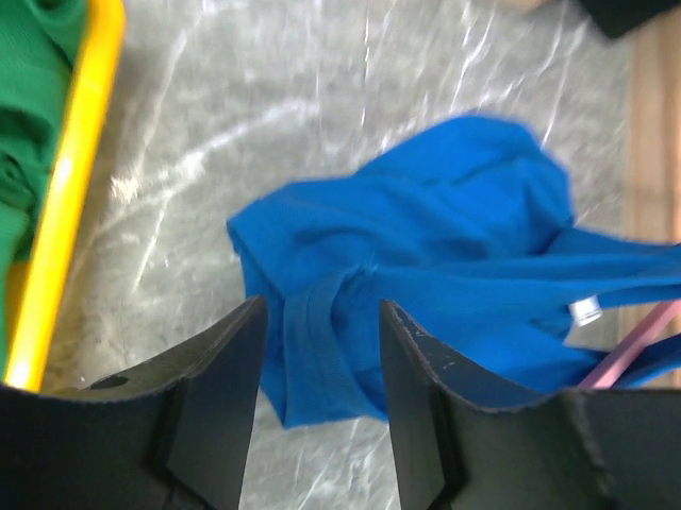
Prompt: Between the surface at <564, 140> and the surface at <264, 217>, which is further from where the shot was taken?
Response: surface at <564, 140>

Prompt: ok so the surface at <541, 194> and the surface at <379, 282>, which one is further away from the camera in this shot
Response: surface at <541, 194>

Prompt: Please report how much more distance separates the camera from the surface at <354, 134> than from the surface at <62, 286>. [centimeters] A rough figure will do. Just the number.
Response: 12

Prompt: Using depth, how far is the surface at <665, 261> from the surface at <354, 134> in centimeters? A rough figure will do. Just the number.
Response: 20

Prompt: Quick one: depth of the surface at <665, 261> in centimeters? A rough figure will do. Just the number.
Response: 21

Prompt: Not the pixel distance, the real one: how far is the surface at <264, 217> from the surface at <379, 282> in centimeters? A rough figure will do. Just the number.
Response: 7

